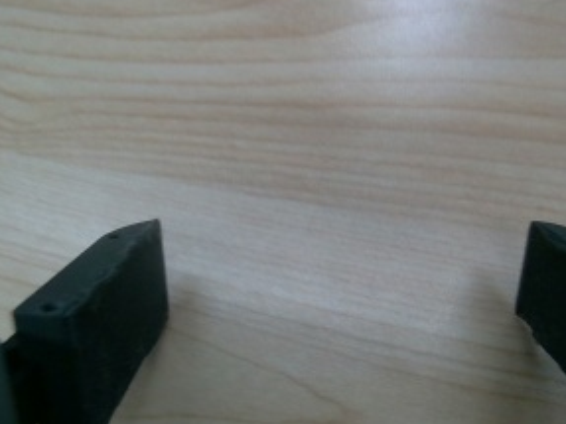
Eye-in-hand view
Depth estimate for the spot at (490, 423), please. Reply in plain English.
In this image, the depth of the spot at (490, 423) is roughly 0.089 m.
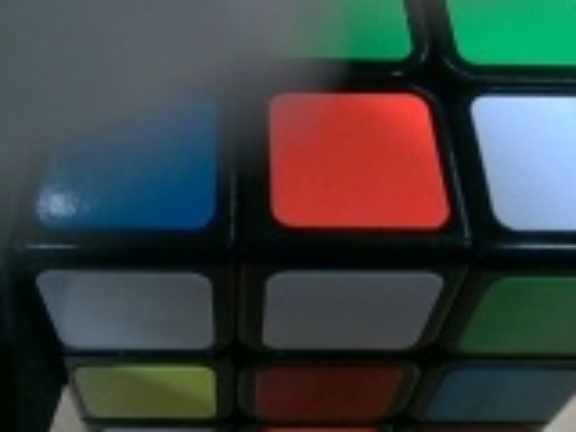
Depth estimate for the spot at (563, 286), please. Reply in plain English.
In this image, the depth of the spot at (563, 286) is roughly 0.071 m.
